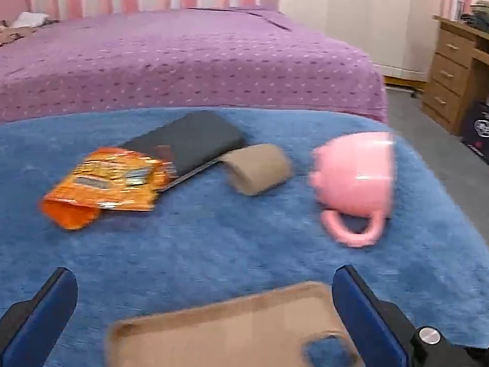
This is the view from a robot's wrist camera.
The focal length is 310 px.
Q1. Nudge the dark phone a little rightward in the picture: are the pink mug and the dark phone then closer together or further apart?
A1. closer together

Q2. To tow the pink mug over to the orange snack wrapper, which way should the robot drag it, right or left?
A2. left

Q3. If I drag the orange snack wrapper straight toward the brown cardboard tube, which way does it move in the image, right or left?
A3. right

